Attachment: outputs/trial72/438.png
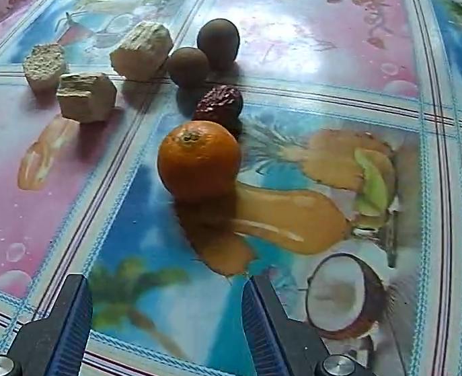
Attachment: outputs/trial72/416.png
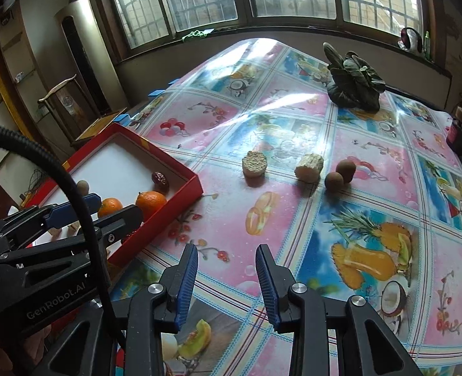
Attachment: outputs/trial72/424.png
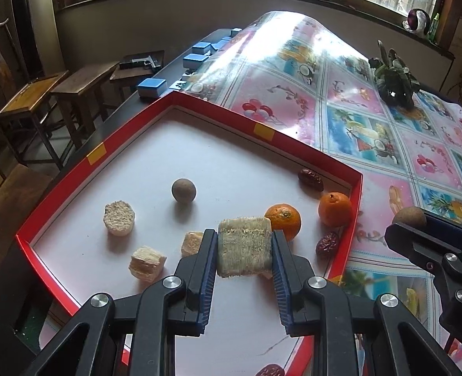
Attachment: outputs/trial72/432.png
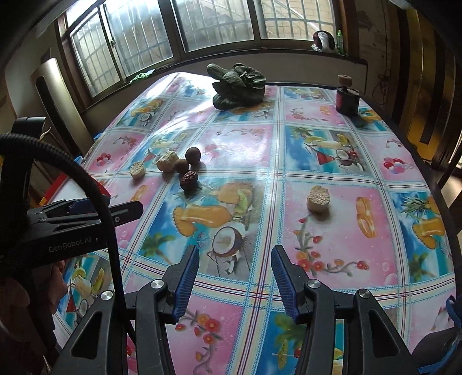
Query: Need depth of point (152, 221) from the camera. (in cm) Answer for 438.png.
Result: 17.0 centimetres
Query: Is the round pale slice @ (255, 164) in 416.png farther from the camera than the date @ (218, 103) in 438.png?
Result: yes
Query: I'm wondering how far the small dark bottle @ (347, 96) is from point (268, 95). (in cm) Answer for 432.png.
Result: 21.3 centimetres
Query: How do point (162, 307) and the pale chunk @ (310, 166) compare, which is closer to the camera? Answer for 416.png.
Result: point (162, 307)
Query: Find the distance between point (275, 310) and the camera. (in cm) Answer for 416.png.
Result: 6.7 centimetres
